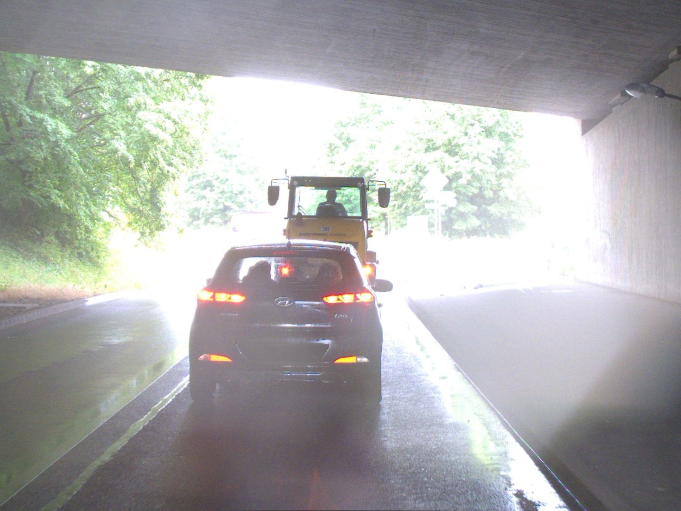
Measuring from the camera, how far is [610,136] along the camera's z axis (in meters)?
35.8

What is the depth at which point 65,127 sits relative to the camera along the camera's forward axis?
35.0 meters

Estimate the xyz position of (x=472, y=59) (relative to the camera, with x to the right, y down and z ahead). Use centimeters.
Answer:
(266, -391, 2937)

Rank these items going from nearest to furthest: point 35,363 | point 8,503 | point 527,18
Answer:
point 8,503
point 35,363
point 527,18

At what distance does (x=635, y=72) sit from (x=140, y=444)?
21.8 metres

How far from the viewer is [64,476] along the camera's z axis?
30.3ft

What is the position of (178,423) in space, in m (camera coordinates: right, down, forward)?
(-1.32, 1.36, 11.86)

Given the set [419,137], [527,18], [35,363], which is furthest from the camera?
[419,137]

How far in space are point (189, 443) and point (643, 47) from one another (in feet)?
62.4

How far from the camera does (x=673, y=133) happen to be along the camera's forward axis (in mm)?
28715

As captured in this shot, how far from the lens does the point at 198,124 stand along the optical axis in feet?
122

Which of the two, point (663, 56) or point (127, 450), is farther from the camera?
point (663, 56)

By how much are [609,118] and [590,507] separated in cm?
3032

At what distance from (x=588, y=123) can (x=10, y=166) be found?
53.3 ft

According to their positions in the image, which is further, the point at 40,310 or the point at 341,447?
the point at 40,310

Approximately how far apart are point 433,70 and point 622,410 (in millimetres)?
20021

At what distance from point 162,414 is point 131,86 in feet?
83.9

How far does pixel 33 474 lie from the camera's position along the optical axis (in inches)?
369

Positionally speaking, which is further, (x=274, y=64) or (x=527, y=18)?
(x=274, y=64)

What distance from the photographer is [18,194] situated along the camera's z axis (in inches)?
1634

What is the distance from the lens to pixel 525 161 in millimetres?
72010

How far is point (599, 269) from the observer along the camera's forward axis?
37.4m

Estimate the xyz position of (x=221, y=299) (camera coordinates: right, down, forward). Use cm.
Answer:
(-101, 38, 1237)
